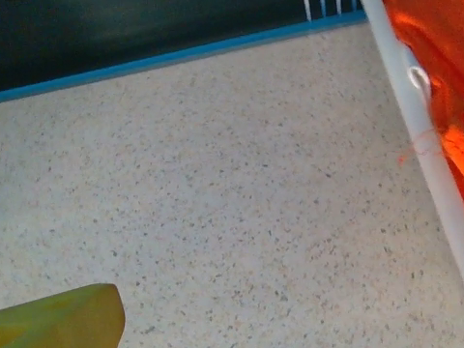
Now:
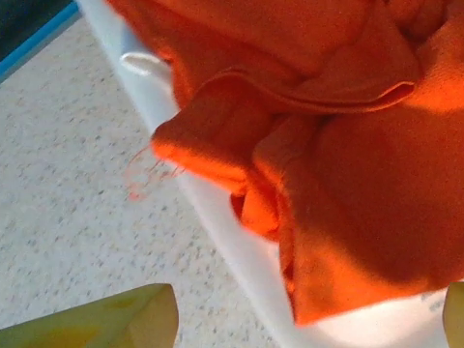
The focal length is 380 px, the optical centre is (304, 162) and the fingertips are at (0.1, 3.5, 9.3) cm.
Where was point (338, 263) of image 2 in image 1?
out of view
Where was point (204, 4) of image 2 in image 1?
out of view
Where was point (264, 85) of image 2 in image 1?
out of view
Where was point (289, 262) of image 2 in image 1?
out of view
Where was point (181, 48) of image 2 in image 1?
[447, 82]
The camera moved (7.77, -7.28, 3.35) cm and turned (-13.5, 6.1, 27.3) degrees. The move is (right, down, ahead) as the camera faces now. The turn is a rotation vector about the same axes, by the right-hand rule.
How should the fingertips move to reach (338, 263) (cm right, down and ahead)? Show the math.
Same point in image 1: out of view, so can't triangulate
Estimated depth ≈ 12.0 cm
Right of the camera = (x − centre x) × depth ÷ focal length = (338 − 304) × 12.0 ÷ 380 = 1.1 cm
Down from the camera = (y − centre y) × depth ÷ focal length = (263 − 162) × 12.0 ÷ 380 = 3.2 cm
From the fingertips = (right, down, depth) − fingertips = (1.1, 3.2, 12.0) − (0.1, 3.5, 9.3) = (1.0, -0.3, 2.7) cm
Is that point where the fingertips would close? no
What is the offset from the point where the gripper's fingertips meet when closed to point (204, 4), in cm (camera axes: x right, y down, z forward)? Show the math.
Same point in image 1: out of view, so can't triangulate
Estimated depth ≈ 18.5 cm
Right of the camera = (x − centre x) × depth ÷ focal length = (204 − 304) × 18.5 ÷ 380 = -4.9 cm
Down from the camera = (y − centre y) × depth ÷ focal length = (4 − 162) × 18.5 ÷ 380 = -7.7 cm
From the fingertips = (right, down, depth) − fingertips = (-4.9, -7.7, 18.5) − (0.1, 3.5, 9.3) = (-5.0, -11.2, 9.2) cm
Is that point where the fingertips would close? no
